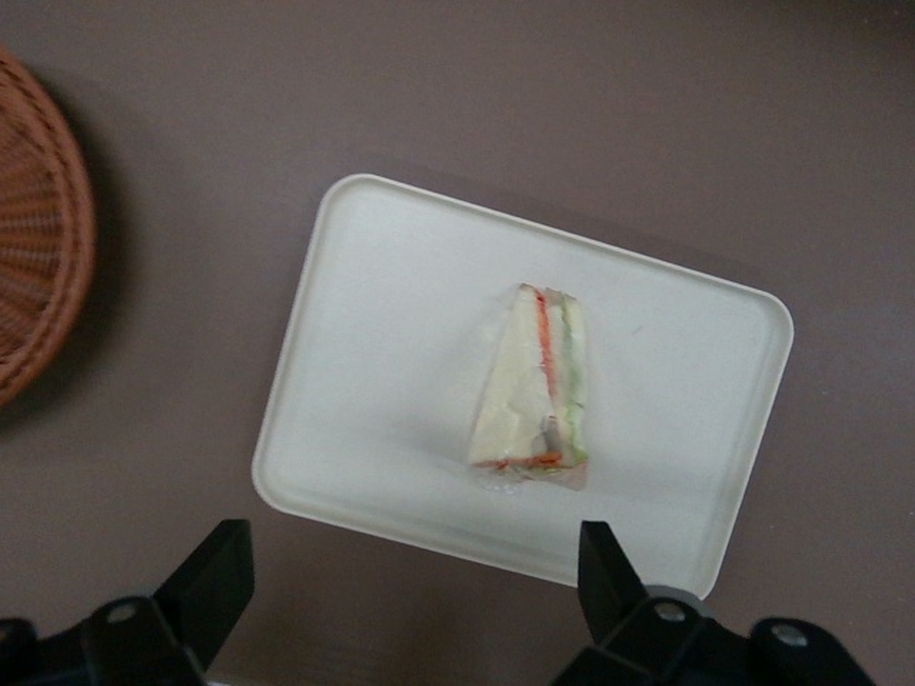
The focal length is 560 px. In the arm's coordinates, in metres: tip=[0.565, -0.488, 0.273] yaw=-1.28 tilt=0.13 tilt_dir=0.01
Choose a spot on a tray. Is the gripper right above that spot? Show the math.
Tray: at (372, 356)
Where the gripper would land: (432, 402)
Gap right in the picture ≈ -0.045 m
Gap up in the picture ≈ 0.037 m
Picture right, in the arm's axes = (cos(yaw), sin(yaw)) = (cos(-1.28), sin(-1.28)) = (0.287, -0.958)
Picture up, in the arm's axes = (-sin(yaw), cos(yaw)) = (0.958, 0.287)
Move = gap right · picture right + gap up · picture up = -0.045 · (0.287, -0.958) + 0.037 · (0.958, 0.287) = (0.023, 0.054) m
New position = tip + move = (0.565, -0.488) + (0.023, 0.054) = (0.588, -0.434) m
Distance to move = √(0.023² + 0.054²) = 0.059 m
Lined up (within 0.02 m)? 0.059 ≥ 0.02, so no
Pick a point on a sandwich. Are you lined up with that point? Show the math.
Sandwich: at (533, 383)
Where the gripper would land: (432, 402)
Gap right in the picture ≈ 0.076 m
Gap up in the picture ≈ 0.015 m
Picture right, in the arm's axes = (cos(yaw), sin(yaw)) = (cos(-1.28), sin(-1.28)) = (0.287, -0.958)
Picture up, in the arm's axes = (-sin(yaw), cos(yaw)) = (0.958, 0.287)
Move = gap right · picture right + gap up · picture up = 0.076 · (0.287, -0.958) + 0.015 · (0.958, 0.287) = (0.036, -0.069) m
New position = tip + move = (0.565, -0.488) + (0.036, -0.069) = (0.601, -0.557) m
Distance to move = √(0.036² + (-0.069)²) = 0.078 m
Lined up (within 0.02 m)? 0.078 ≥ 0.02, so no
